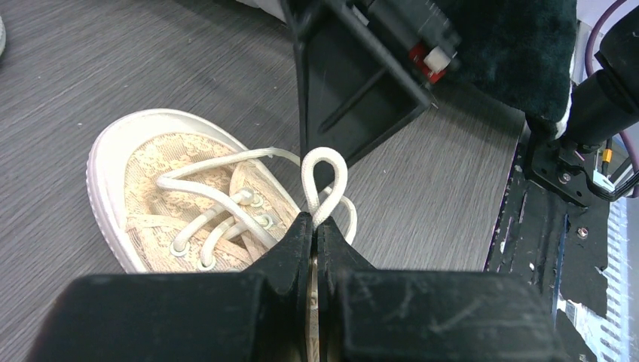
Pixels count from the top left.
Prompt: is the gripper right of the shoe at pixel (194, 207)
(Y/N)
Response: Y.

